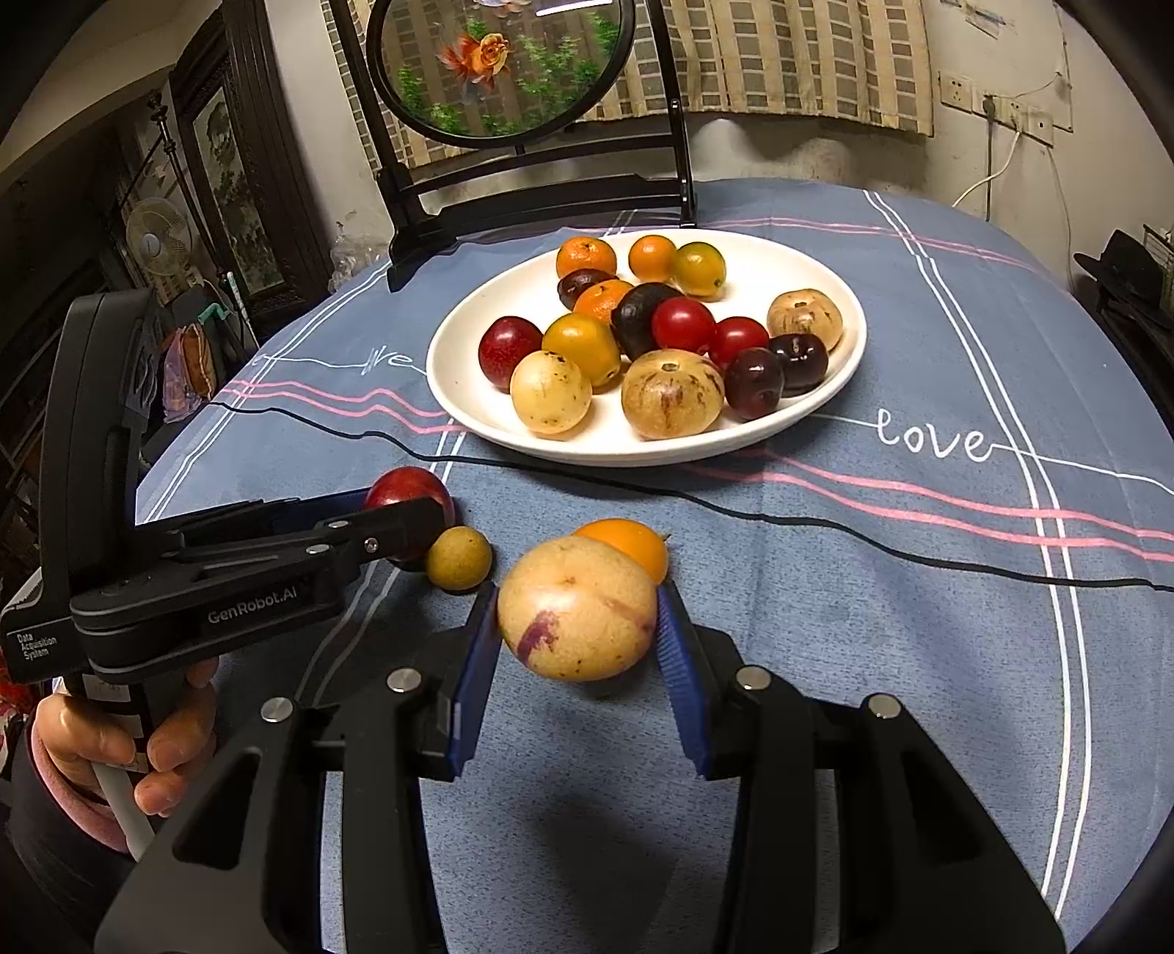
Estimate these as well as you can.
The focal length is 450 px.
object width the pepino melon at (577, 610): 1.5 in
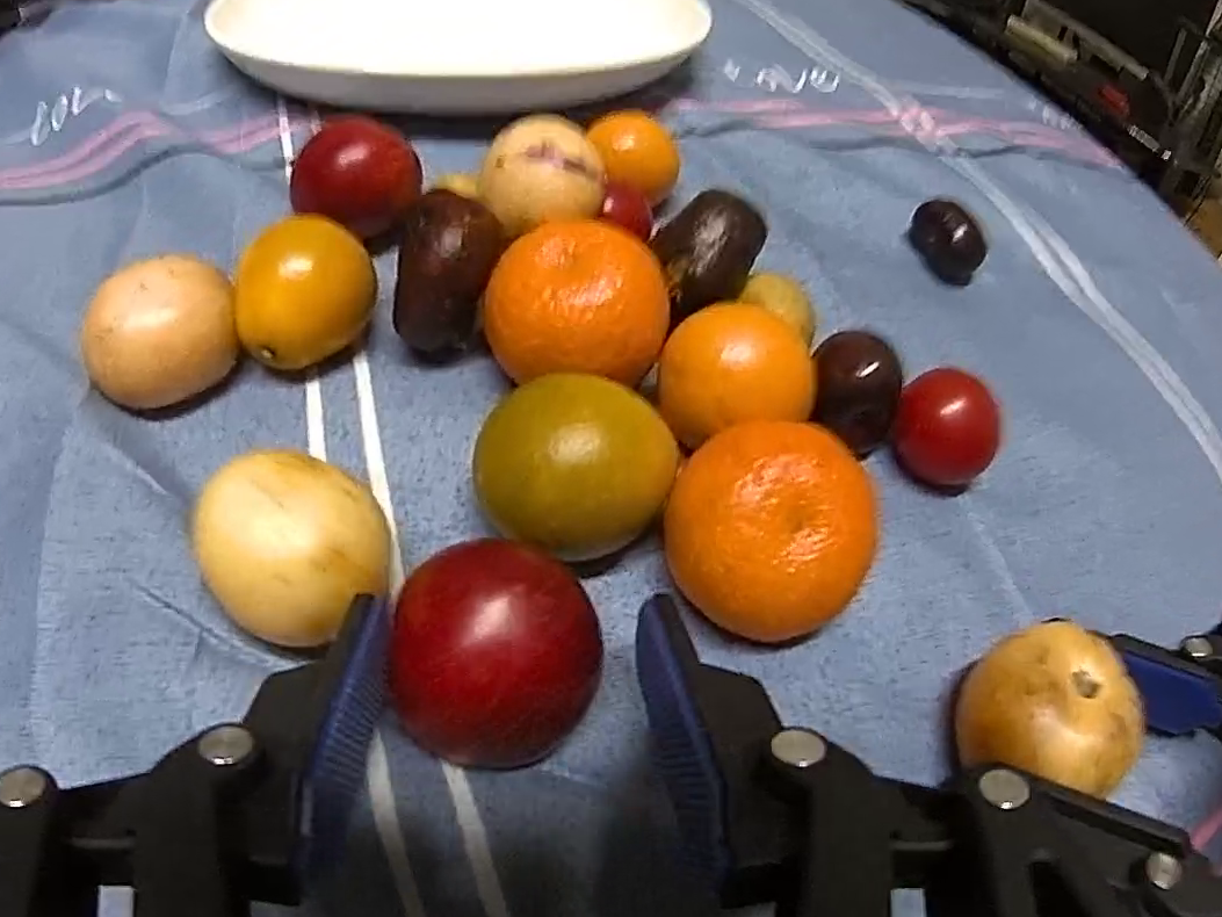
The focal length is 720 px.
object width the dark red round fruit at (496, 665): 1.4 in
